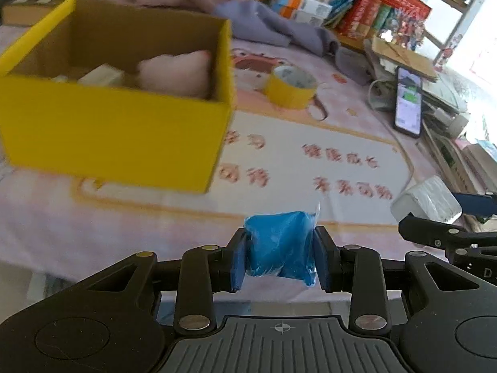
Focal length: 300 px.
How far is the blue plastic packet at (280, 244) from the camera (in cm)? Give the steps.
Real size ≈ 2.9 cm
Edge pixels: (280, 214), (280, 276)
Size in pixels = 276 - 214 = 62 px
Distance = focal length · real size / size in pixels = 300 · 2.9 / 62 = 14.0 cm
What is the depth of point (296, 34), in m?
0.668
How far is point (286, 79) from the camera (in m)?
0.524
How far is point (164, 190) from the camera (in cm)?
29.1
